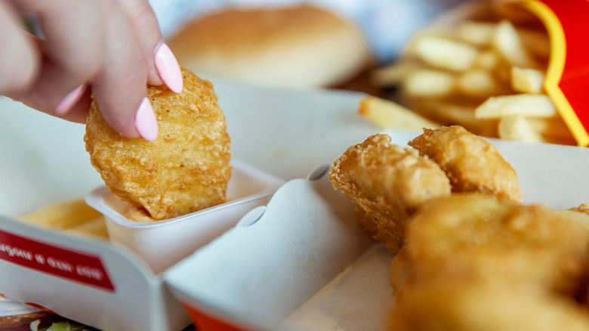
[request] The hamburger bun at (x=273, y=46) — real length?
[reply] 111 millimeters.
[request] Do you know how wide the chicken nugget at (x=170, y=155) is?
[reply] 39 millimeters.
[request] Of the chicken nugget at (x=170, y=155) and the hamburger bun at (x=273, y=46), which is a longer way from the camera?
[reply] The hamburger bun.
